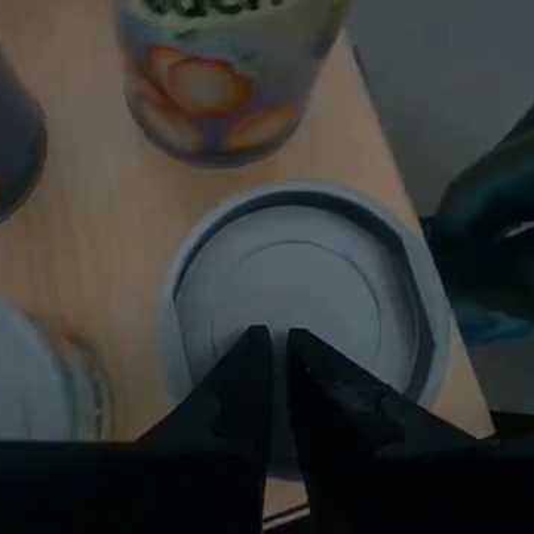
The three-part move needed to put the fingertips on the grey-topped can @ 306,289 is 1 centimeter right, 1 centimeter up and 2 centimeters forward.
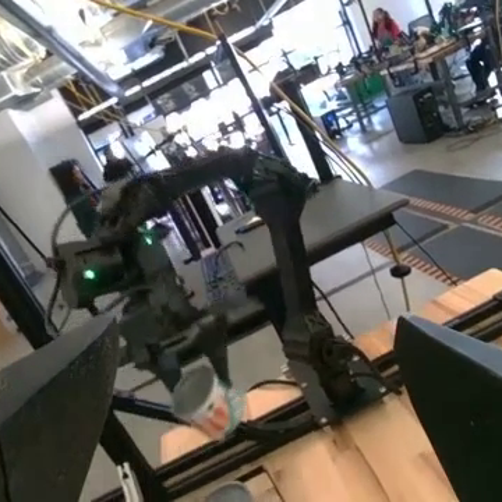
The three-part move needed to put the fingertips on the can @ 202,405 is 3 centimeters left, 27 centimeters down and 31 centimeters forward.
